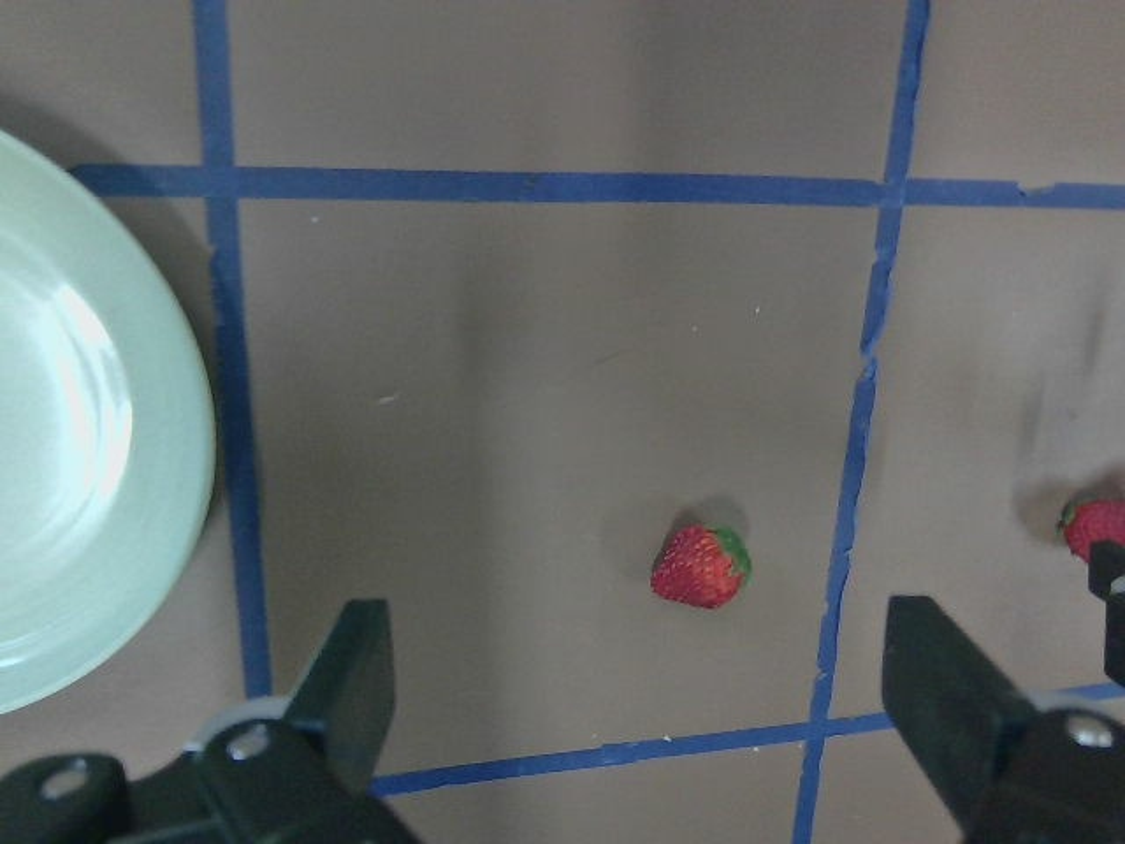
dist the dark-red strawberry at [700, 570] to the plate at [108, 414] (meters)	0.21
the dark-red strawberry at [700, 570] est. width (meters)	0.03
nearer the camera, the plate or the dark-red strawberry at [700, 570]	plate
